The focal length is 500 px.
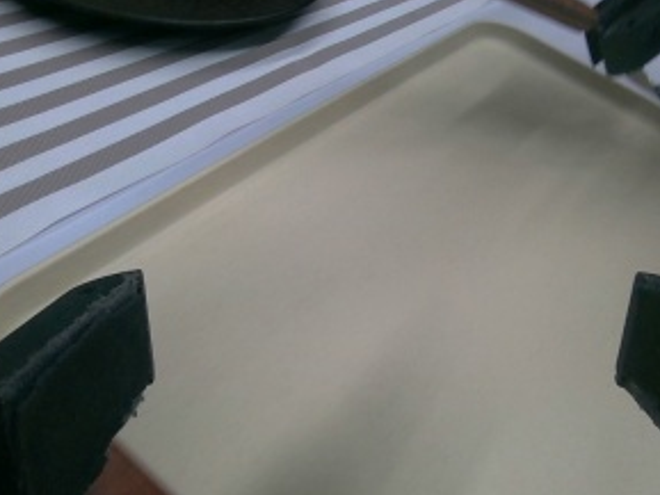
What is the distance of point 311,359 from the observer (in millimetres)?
168

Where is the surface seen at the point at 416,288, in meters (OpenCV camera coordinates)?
(0.035, 0.017, 0.197)

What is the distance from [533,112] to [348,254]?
0.18 meters

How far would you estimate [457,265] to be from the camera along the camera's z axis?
0.21m

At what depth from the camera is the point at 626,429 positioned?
0.18 m

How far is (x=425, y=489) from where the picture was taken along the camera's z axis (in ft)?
0.49

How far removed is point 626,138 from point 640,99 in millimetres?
37

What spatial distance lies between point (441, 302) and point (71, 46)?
0.22m

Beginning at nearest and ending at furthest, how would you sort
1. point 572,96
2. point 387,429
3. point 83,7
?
point 387,429 < point 83,7 < point 572,96

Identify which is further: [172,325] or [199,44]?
[199,44]

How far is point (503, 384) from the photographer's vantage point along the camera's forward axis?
178 mm

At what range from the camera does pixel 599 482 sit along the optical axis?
0.528 feet

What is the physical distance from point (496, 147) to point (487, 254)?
83 millimetres

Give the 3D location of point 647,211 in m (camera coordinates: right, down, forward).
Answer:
(0.173, -0.020, 0.265)

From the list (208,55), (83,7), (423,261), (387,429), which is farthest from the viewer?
(208,55)

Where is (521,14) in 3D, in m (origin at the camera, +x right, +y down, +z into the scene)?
(0.157, -0.191, 0.405)

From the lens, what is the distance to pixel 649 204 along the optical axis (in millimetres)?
270

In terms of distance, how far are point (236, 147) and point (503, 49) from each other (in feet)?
0.74

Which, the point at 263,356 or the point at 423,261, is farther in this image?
the point at 423,261

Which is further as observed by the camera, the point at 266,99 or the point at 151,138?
the point at 266,99

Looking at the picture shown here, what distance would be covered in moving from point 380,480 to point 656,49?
0.672 feet

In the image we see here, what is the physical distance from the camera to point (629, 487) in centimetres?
16.2

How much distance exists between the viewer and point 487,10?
0.40 m
